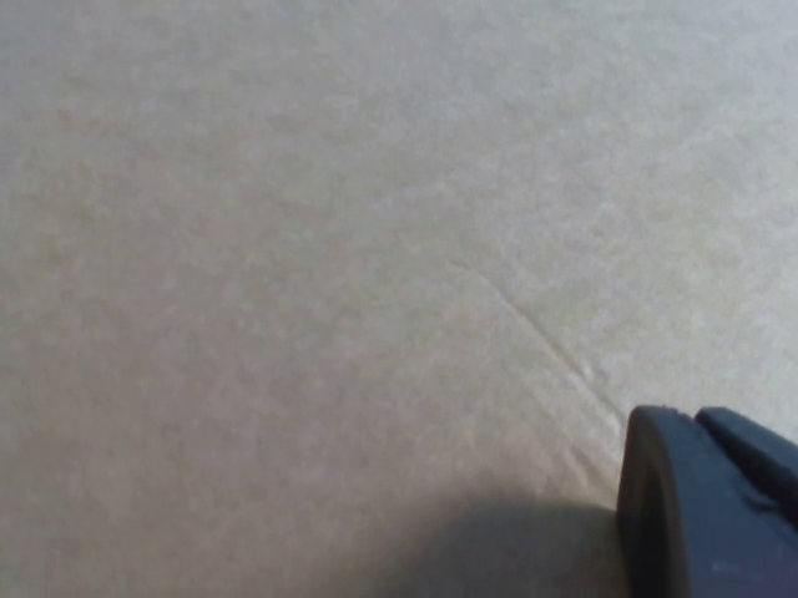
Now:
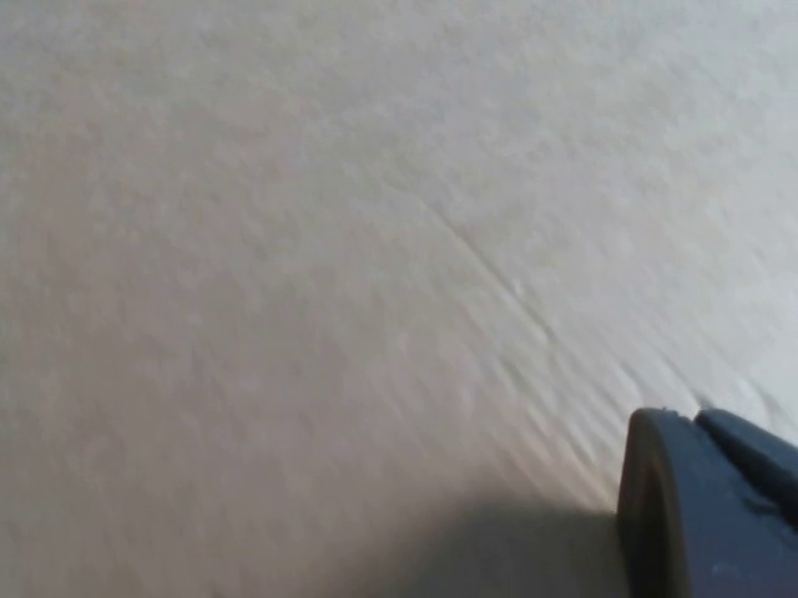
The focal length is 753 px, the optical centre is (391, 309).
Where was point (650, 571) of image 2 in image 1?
on the gripper
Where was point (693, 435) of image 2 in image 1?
on the gripper
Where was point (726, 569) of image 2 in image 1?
on the gripper
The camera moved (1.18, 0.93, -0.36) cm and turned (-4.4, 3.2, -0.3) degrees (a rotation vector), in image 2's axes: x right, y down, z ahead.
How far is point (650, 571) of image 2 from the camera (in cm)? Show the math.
Same point in image 1: it moves with the camera, so can't triangulate
Estimated depth ≈ 10.2 cm
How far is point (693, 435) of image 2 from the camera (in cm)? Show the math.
Same point in image 1: it moves with the camera, so can't triangulate
Estimated depth ≈ 10.6 cm
